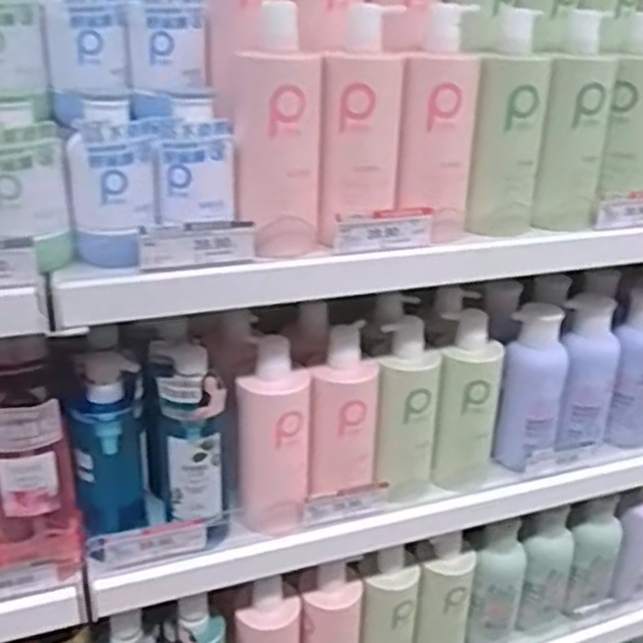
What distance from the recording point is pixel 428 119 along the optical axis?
69.3 centimetres

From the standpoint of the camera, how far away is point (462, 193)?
2.421ft

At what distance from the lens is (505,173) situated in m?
0.742

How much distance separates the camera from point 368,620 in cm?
93.3

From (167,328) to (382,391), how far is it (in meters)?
0.242

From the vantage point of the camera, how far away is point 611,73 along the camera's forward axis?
0.744 meters

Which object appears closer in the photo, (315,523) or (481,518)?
(315,523)

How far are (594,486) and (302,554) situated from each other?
0.409 metres

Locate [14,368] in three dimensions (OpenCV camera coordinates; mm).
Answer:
(-299, 45, 723)

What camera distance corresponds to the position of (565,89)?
2.392 feet

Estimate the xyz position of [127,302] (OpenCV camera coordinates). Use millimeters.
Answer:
(-163, -16, 623)

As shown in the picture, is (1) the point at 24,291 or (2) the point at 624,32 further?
(2) the point at 624,32

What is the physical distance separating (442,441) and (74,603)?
431 mm

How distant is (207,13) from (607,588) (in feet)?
3.088

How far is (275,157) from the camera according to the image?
643 mm

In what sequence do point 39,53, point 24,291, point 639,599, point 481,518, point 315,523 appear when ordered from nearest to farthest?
1. point 24,291
2. point 39,53
3. point 315,523
4. point 481,518
5. point 639,599

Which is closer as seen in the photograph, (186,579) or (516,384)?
(186,579)

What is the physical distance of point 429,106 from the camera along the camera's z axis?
0.691 meters

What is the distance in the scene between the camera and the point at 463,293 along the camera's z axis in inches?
36.10

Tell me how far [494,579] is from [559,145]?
0.579 m

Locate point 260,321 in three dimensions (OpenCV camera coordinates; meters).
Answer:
(-0.070, 0.000, 0.848)

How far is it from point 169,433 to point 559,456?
19.20 inches

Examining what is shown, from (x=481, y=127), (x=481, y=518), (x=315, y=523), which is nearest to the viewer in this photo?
(x=481, y=127)
